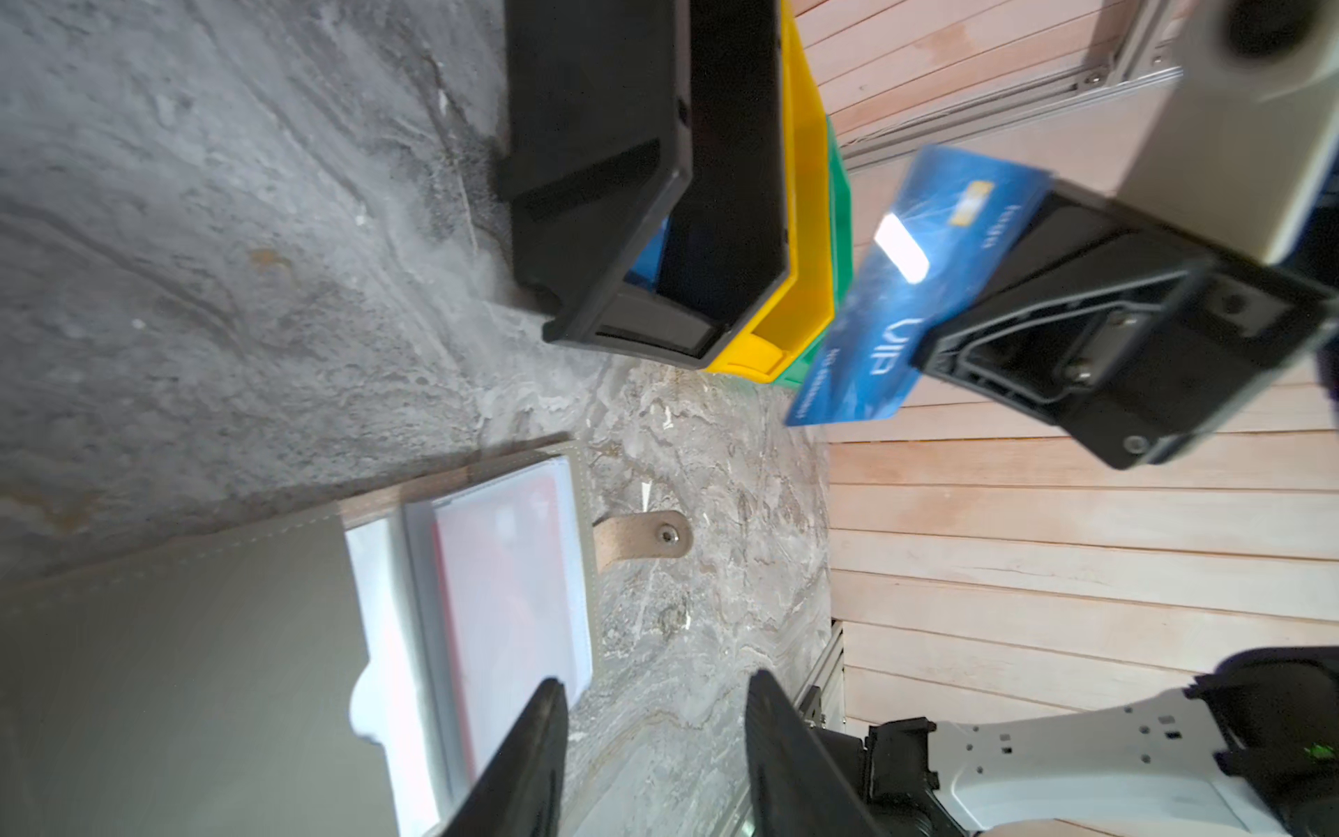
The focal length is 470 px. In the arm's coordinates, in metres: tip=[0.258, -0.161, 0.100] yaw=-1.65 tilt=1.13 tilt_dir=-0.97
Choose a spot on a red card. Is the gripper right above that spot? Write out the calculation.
Red card: pixel (508, 579)
Where the gripper would land: (413, 645)
Error right in the image: about 0.030 m
Error up in the image: about 0.013 m
Image right, in the arm's axes = (cos(yaw), sin(yaw)) = (cos(-1.65), sin(-1.65)) = (-0.079, -0.997)
Image up, in the arm's axes = (-sin(yaw), cos(yaw)) = (0.997, -0.079)
Move = error right * image right + error up * image up = 0.030 * (-0.079, -0.997) + 0.013 * (0.997, -0.079) = (0.011, -0.031) m
New position = tip + move = (0.258, -0.161) + (0.011, -0.031) = (0.269, -0.192) m
Length of the move = sqrt(0.011^2 + (-0.031)^2) = 0.033 m
Lined up (within 0.02 m)? 0.033 >= 0.02, so no
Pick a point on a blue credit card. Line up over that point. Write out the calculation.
Blue credit card: pixel (921, 290)
Where the gripper would land: (413, 645)
Error right in the image: about 0.075 m
Error up in the image: about 0.098 m
Image right, in the arm's axes = (cos(yaw), sin(yaw)) = (cos(-1.65), sin(-1.65)) = (-0.079, -0.997)
Image up, in the arm's axes = (-sin(yaw), cos(yaw)) = (0.997, -0.079)
Move = error right * image right + error up * image up = 0.075 * (-0.079, -0.997) + 0.098 * (0.997, -0.079) = (0.092, -0.083) m
New position = tip + move = (0.258, -0.161) + (0.092, -0.083) = (0.350, -0.244) m
Length of the move = sqrt(0.092^2 + (-0.083)^2) = 0.124 m
Already lined up (within 0.02 m)? 0.124 >= 0.02, so no
